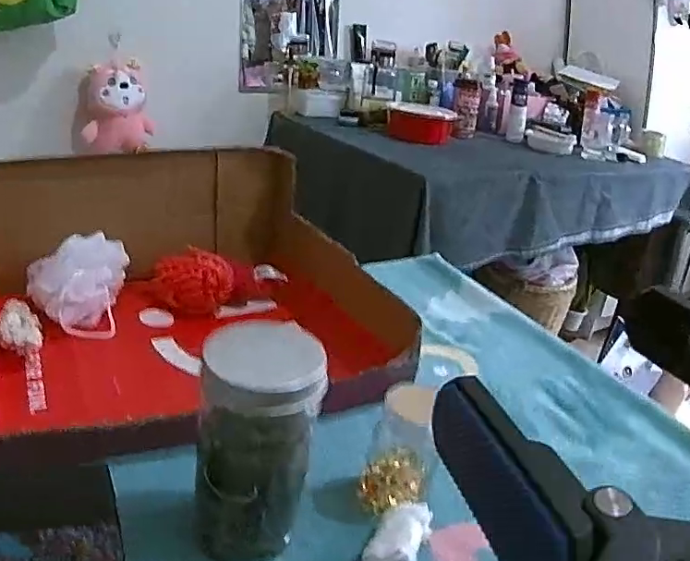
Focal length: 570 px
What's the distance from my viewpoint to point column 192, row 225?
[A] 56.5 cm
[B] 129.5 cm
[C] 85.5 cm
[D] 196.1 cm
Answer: A
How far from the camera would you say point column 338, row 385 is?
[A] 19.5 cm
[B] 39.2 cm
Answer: B
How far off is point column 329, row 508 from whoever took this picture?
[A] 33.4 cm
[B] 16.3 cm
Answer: A
